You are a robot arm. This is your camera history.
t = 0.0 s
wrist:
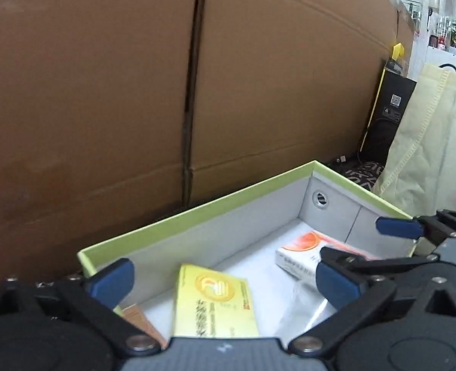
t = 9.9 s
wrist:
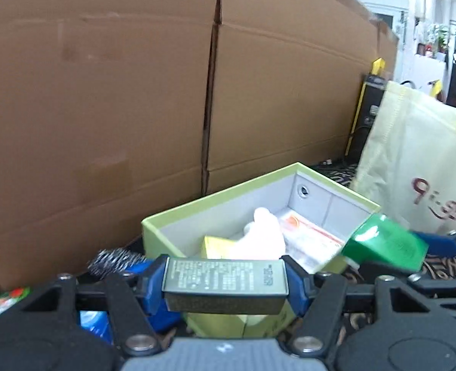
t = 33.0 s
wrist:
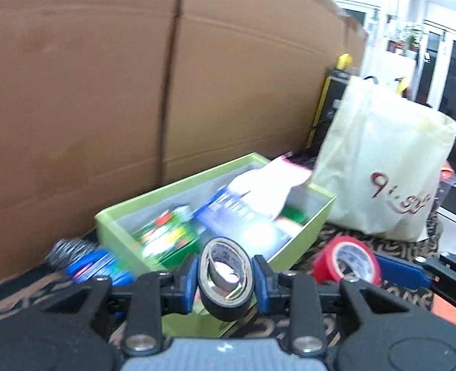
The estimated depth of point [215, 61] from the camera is 416 millimetres.
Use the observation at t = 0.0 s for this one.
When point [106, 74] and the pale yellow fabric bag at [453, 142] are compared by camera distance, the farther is the pale yellow fabric bag at [453, 142].
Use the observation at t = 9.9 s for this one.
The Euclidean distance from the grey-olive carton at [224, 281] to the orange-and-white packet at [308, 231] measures 345 millimetres.
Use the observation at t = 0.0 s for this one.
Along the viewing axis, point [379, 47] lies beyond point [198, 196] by 173 millimetres.
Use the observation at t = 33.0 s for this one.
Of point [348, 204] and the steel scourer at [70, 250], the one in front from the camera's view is the steel scourer at [70, 250].
